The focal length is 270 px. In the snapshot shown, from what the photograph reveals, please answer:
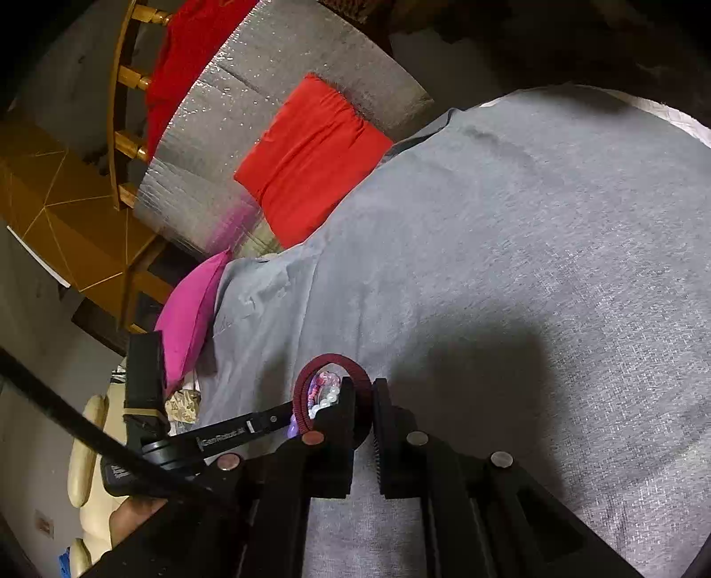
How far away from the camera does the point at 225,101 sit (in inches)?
21.96

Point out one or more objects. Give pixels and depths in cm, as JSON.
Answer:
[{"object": "red cushion", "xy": [307, 164], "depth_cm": 60.3}, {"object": "silver sheet", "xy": [221, 147], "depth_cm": 66.9}, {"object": "beads", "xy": [326, 389], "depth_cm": 17.0}]

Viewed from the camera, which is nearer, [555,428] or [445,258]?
[555,428]

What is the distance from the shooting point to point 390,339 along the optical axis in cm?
20.7

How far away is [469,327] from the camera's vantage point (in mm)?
159

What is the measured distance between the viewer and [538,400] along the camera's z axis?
107 mm

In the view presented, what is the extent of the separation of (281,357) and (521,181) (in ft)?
1.100

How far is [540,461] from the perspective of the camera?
0.092 metres

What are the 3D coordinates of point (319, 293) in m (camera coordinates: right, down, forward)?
(-0.052, -0.026, 0.351)

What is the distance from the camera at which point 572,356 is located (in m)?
0.103

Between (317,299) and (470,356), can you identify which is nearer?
(470,356)

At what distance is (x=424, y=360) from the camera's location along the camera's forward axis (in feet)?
0.566

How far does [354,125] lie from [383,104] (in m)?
0.170

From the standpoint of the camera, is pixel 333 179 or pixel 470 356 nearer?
pixel 470 356

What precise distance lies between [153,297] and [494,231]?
1.114 metres

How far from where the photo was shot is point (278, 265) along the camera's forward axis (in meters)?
0.596

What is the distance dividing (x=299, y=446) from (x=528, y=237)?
176 millimetres

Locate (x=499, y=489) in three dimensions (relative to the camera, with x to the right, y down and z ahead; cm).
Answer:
(3.6, 4.5, 5.3)
